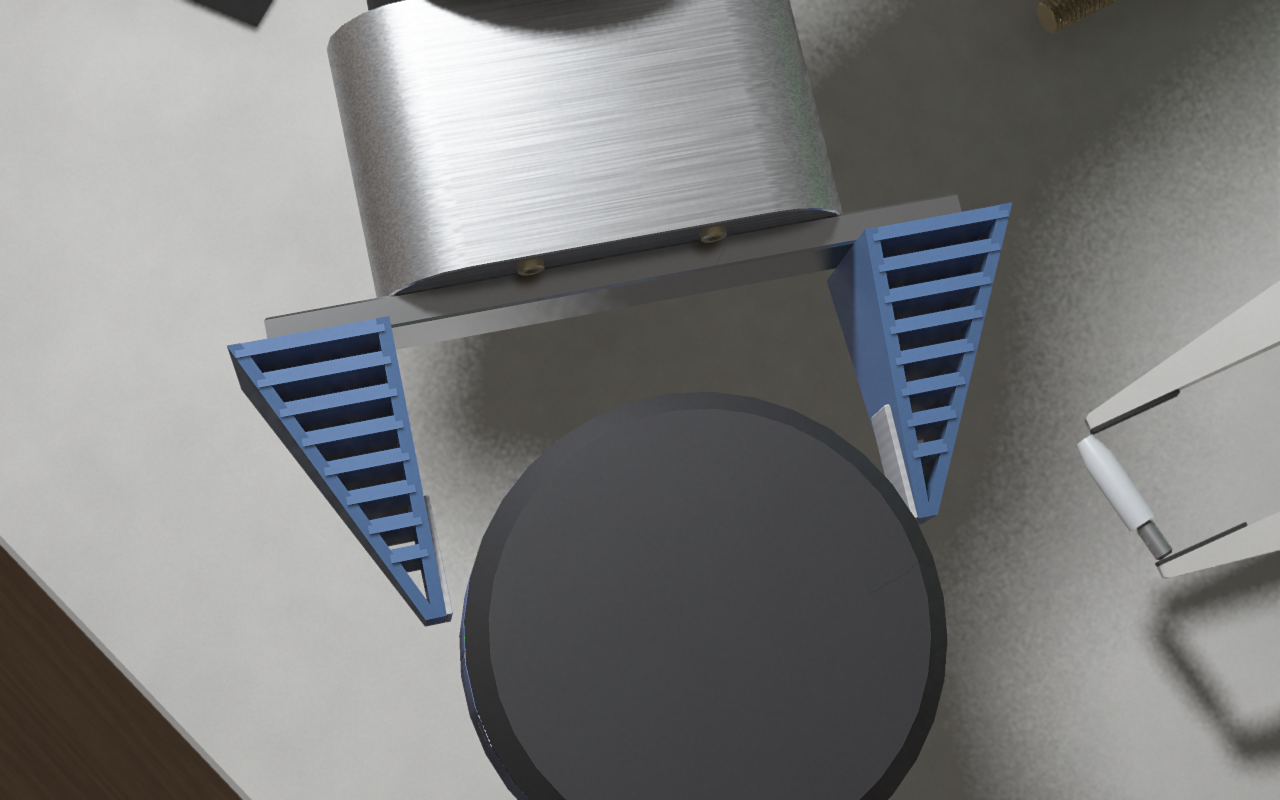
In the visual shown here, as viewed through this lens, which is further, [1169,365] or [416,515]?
[1169,365]

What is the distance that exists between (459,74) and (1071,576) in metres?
0.354

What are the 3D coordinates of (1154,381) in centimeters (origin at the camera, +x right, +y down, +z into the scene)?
(14.4, -0.5, 57.1)

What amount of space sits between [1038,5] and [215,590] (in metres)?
0.342

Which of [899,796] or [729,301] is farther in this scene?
[729,301]

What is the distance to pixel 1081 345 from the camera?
0.683 meters

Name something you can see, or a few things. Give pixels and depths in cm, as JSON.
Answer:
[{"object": "plug", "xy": [1122, 494], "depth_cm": 57.0}]

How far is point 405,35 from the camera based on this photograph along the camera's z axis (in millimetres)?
370

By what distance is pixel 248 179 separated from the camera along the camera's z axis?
70.5 centimetres

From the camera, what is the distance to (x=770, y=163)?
372 mm

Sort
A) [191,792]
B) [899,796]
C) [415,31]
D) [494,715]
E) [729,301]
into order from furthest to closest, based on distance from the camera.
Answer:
[191,792]
[729,301]
[899,796]
[415,31]
[494,715]

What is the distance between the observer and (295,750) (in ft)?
2.097

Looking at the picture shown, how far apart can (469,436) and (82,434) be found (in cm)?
12.8

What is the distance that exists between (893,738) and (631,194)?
0.107 meters

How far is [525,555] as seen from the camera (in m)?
0.351

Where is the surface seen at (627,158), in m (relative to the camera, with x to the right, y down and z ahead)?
(-0.002, -0.044, 0.369)

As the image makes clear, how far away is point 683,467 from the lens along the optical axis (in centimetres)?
35.7

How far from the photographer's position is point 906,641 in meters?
0.355
